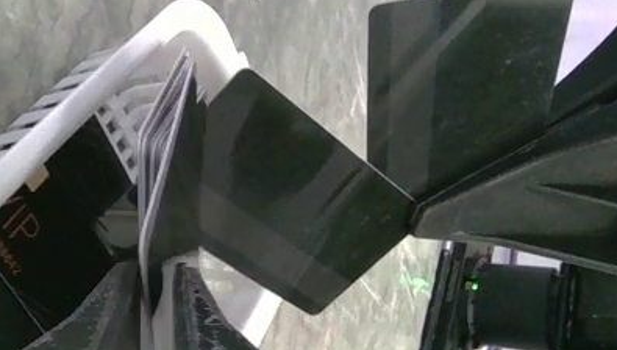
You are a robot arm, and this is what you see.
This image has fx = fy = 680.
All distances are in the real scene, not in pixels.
the point at x=516, y=153 / the point at x=288, y=139 distance: 7.3 centimetres
measured distance the point at x=191, y=342 to the point at x=425, y=225: 13.8 centimetres
closer one (the point at x=425, y=225, the point at x=289, y=103): the point at x=289, y=103
the point at x=191, y=342 range from camera: 9.5 centimetres
